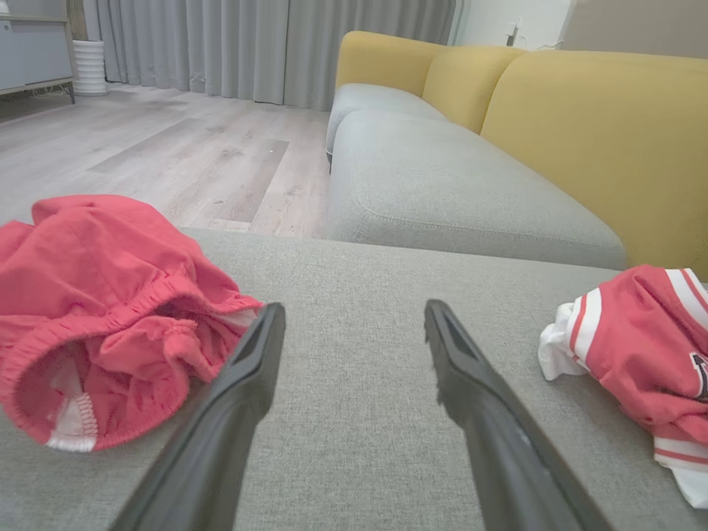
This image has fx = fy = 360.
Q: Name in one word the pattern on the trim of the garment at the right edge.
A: Stripes
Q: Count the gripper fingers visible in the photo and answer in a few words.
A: Two gripper fingers
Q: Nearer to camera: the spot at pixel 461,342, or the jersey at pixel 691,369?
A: the spot at pixel 461,342
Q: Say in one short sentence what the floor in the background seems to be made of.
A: The floor seems to be made of wood or wood-look planks.
